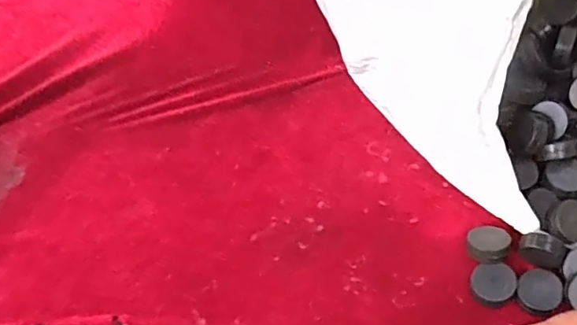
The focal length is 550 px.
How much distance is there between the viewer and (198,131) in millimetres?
523

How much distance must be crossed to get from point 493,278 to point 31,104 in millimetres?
461

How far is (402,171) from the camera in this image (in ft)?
1.512

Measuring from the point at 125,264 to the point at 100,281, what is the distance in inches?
0.89

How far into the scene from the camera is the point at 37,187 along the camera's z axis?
52.8cm

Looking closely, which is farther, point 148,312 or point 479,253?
point 148,312

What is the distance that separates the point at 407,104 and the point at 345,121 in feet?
0.245

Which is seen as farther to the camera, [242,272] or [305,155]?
[305,155]

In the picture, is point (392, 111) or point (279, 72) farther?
point (279, 72)

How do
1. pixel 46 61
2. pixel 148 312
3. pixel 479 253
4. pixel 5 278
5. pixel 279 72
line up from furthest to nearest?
pixel 46 61 > pixel 279 72 > pixel 5 278 > pixel 148 312 > pixel 479 253

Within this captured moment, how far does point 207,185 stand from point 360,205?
0.131 meters

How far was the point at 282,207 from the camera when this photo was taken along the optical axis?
45.5 centimetres

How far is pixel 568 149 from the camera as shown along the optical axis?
1.313 feet

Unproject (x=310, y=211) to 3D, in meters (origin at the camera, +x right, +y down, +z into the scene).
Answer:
(0.019, 0.041, 0.451)

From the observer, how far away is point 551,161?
1.339 feet

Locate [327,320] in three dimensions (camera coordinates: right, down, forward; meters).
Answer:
(0.029, 0.115, 0.390)

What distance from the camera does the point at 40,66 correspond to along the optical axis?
612 mm

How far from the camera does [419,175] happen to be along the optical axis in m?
0.453

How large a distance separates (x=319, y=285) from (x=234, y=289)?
6.5 cm

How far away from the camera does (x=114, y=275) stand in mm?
444

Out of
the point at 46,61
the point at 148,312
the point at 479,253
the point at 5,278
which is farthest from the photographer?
the point at 46,61

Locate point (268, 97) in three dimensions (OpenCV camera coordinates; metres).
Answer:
(-0.016, -0.060, 0.531)

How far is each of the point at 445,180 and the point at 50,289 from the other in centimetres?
32.8
